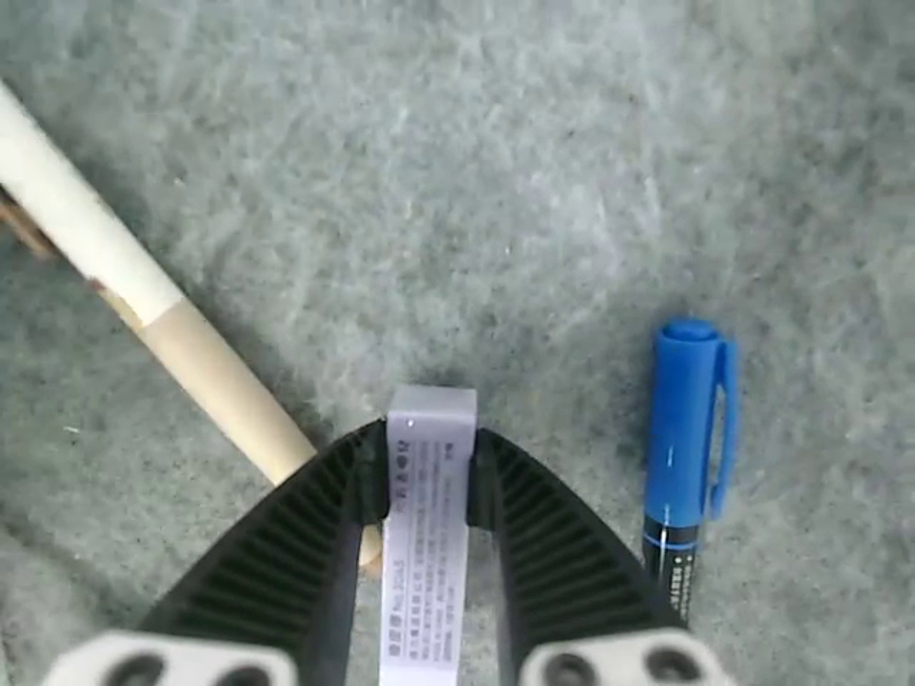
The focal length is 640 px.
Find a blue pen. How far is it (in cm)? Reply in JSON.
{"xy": [694, 360], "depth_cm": 12.2}
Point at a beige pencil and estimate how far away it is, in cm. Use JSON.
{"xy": [39, 177], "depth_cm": 10.8}
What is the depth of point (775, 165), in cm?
12.2
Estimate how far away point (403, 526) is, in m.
0.12
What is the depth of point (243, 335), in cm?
12.5
